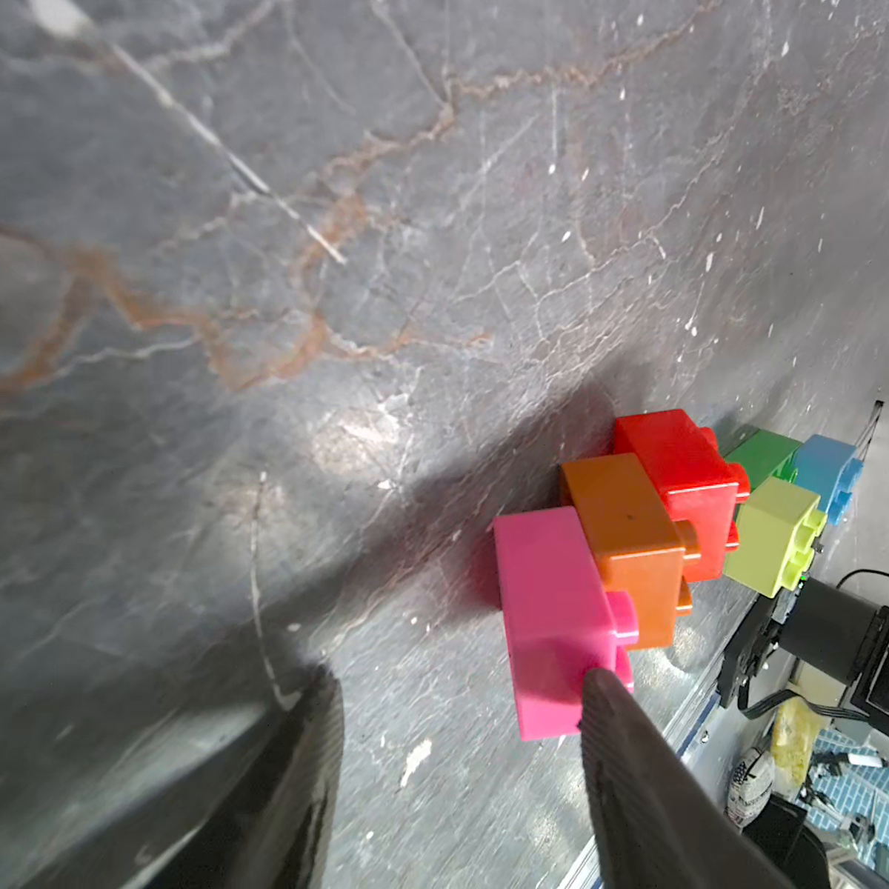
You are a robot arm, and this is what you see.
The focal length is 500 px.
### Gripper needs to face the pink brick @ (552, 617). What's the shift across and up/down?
17 millimeters to the right, 18 millimeters up

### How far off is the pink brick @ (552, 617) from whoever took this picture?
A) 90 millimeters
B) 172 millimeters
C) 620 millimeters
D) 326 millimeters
A

